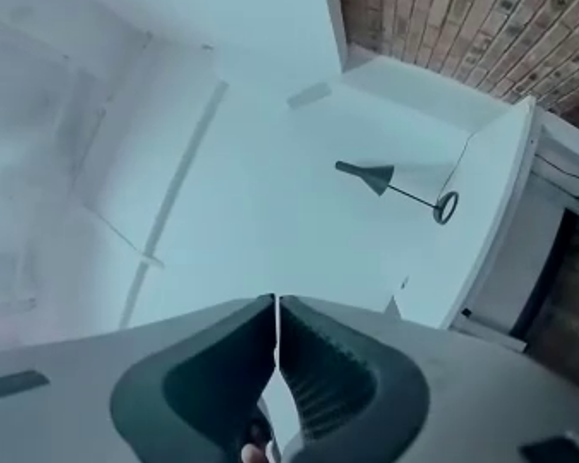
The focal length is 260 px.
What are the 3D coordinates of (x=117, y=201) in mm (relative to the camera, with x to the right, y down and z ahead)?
(-1136, -153, 1518)

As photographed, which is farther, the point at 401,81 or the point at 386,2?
the point at 401,81

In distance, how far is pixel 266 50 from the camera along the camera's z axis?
103.8 centimetres

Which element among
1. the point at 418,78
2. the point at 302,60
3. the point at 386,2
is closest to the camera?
the point at 386,2

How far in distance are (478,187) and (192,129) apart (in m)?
1.367

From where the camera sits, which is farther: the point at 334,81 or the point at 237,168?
the point at 237,168

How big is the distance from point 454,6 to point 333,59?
1.681ft

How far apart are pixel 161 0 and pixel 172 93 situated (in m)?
0.573

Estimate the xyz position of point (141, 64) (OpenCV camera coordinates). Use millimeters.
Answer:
(-1056, -1124, 1400)

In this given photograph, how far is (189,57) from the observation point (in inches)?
50.95

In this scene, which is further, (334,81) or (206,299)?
(206,299)

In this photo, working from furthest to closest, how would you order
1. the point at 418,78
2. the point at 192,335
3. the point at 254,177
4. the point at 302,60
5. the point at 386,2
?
1. the point at 254,177
2. the point at 302,60
3. the point at 418,78
4. the point at 386,2
5. the point at 192,335

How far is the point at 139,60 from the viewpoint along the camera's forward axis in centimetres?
140.1

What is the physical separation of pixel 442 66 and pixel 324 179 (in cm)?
71.1

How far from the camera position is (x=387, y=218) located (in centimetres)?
114.4

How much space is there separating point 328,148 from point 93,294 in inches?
74.60

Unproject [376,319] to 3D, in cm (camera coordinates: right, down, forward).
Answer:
(3.0, 3.2, 9.1)

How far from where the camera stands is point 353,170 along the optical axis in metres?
1.022

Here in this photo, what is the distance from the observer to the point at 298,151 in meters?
1.226

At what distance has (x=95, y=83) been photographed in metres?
1.338

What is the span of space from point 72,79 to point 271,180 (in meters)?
1.521

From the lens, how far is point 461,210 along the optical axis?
0.782m

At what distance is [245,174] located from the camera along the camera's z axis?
4.308ft
